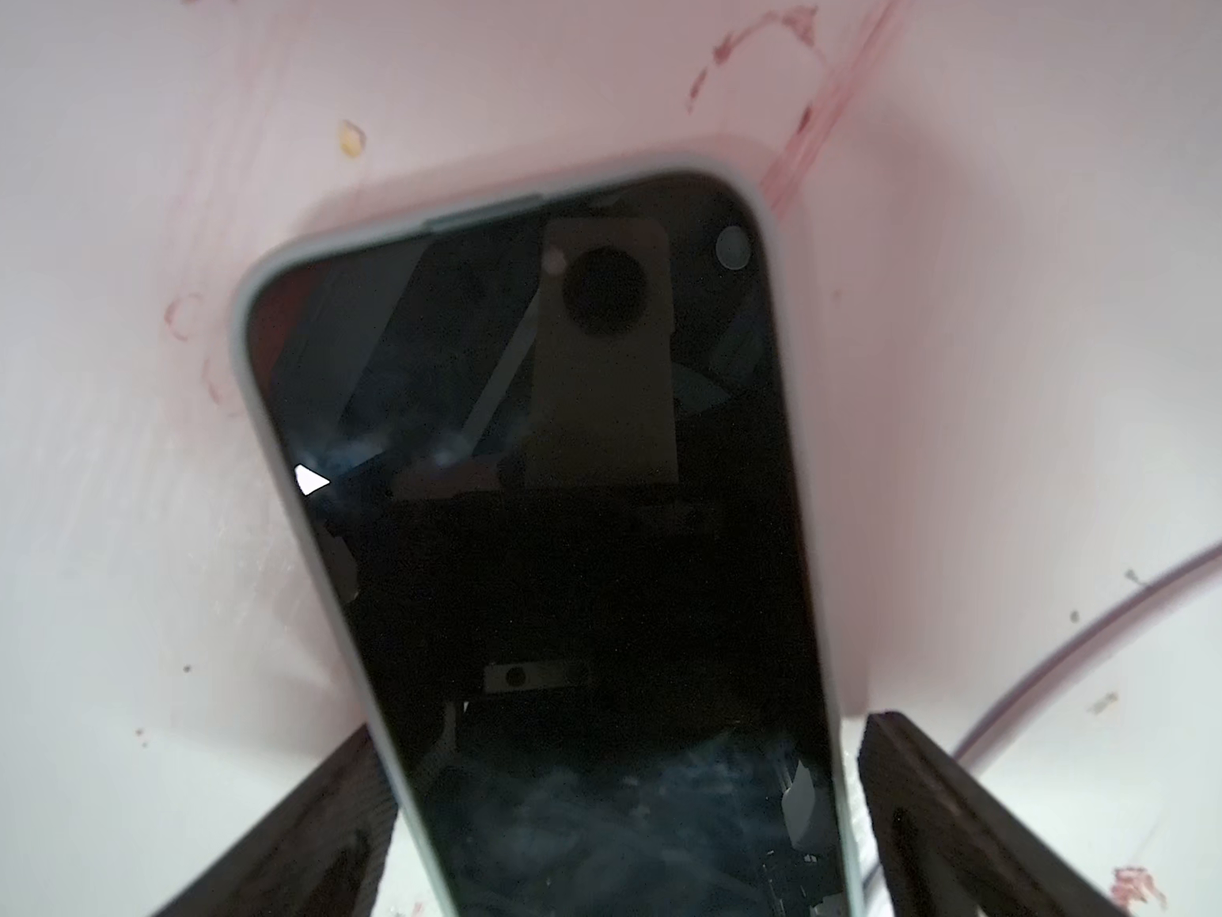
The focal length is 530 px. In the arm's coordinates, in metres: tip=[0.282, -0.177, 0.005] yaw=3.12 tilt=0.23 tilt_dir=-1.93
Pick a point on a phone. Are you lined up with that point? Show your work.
Phone: at (509, 367)
Where the gripper would land: (634, 734)
Error right in the picture ≈ -0.019 m
Error up in the picture ≈ 0.062 m
Picture right, in the arm's axes = (cos(yaw), sin(yaw)) = (cos(3.12), sin(3.12)) = (-1.000, 0.022)
Picture up, in the arm's axes = (-sin(yaw), cos(yaw)) = (-0.022, -1.000)
Move = error right × picture right + error up × picture up = -0.019 × (-1.000, 0.022) + 0.062 × (-0.022, -1.000) = (0.018, -0.062) m
Goal = tip + move = (0.282, -0.177) + (0.018, -0.062) = (0.300, -0.239) m
Length of the move = √(0.018² + (-0.062)²) = 0.065 m
Lined up (within 0.02 m)? 0.065 ≥ 0.02, so no
